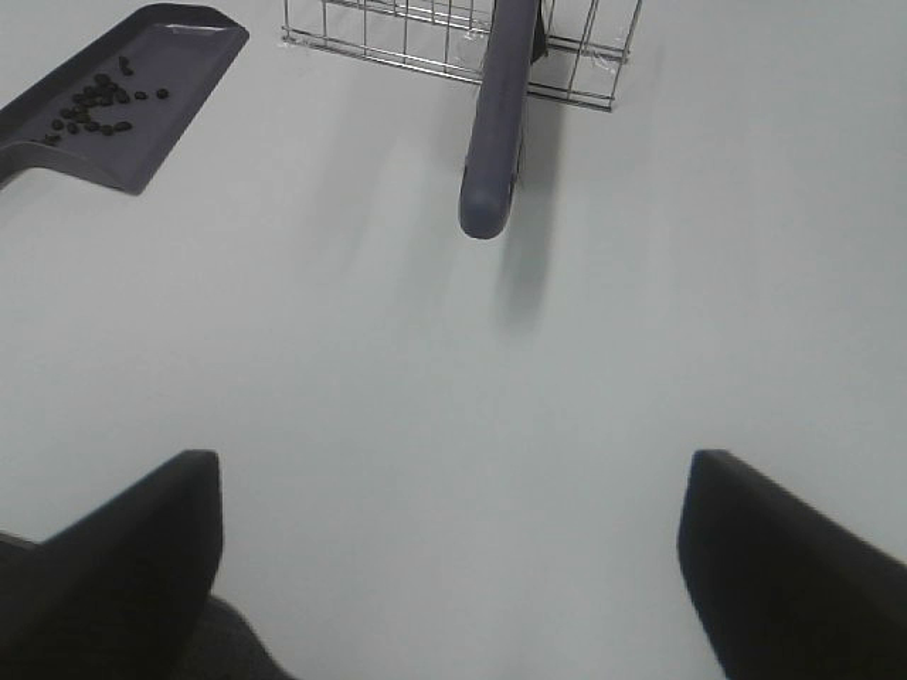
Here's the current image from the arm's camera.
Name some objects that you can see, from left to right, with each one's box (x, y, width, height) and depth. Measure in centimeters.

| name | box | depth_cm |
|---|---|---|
| dark gray dustpan | [0, 4, 248, 190] | 59.7 |
| metal wire rack | [282, 0, 360, 110] | 66.2 |
| dark gray brush handle | [459, 0, 80, 238] | 36.0 |

